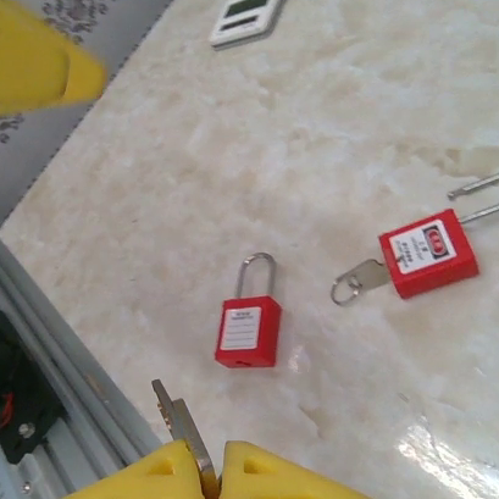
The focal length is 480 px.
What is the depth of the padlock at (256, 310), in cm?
33.7
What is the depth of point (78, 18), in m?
0.687
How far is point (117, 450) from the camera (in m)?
0.371
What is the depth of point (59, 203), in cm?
59.9
